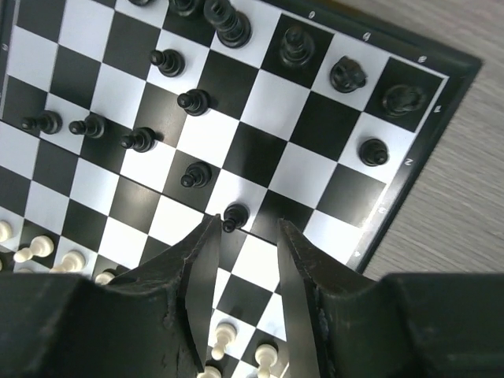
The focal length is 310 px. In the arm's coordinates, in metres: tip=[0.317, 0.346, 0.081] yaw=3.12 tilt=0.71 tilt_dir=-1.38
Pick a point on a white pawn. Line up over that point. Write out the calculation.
White pawn: at (226, 332)
Where the gripper would land: (261, 204)
Gap right in the image ≈ -0.024 m
Gap up in the image ≈ -0.095 m
Image right, in the arm's axes = (cos(yaw), sin(yaw)) = (cos(3.12), sin(3.12)) = (-1.000, 0.022)
Image up, in the arm's axes = (-sin(yaw), cos(yaw)) = (-0.022, -1.000)
Move = gap right × image right + gap up × image up = -0.024 × (-1.000, 0.022) + (-0.095) × (-0.022, -1.000) = (0.026, 0.094) m
New position = tip + move = (0.317, 0.346) + (0.026, 0.094) = (0.343, 0.440) m
Length of the move = √(0.026² + 0.094²) = 0.098 m
Lined up to begin with (within 0.02 m)? 0.098 ≥ 0.02, so no
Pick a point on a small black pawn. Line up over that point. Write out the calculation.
Small black pawn: at (48, 122)
Where the gripper would land: (261, 204)
Gap right in the image ≈ -0.135 m
Gap up in the image ≈ 0.050 m
Image right, in the arm's axes = (cos(yaw), sin(yaw)) = (cos(3.12), sin(3.12)) = (-1.000, 0.022)
Image up, in the arm's axes = (-sin(yaw), cos(yaw)) = (-0.022, -1.000)
Move = gap right × image right + gap up × image up = -0.135 × (-1.000, 0.022) + 0.050 × (-0.022, -1.000) = (0.134, -0.053) m
New position = tip + move = (0.317, 0.346) + (0.134, -0.053) = (0.451, 0.293) m
Length of the move = √(0.134² + (-0.053)²) = 0.144 m
Lined up to begin with (within 0.02 m)? 0.144 ≥ 0.02, so no
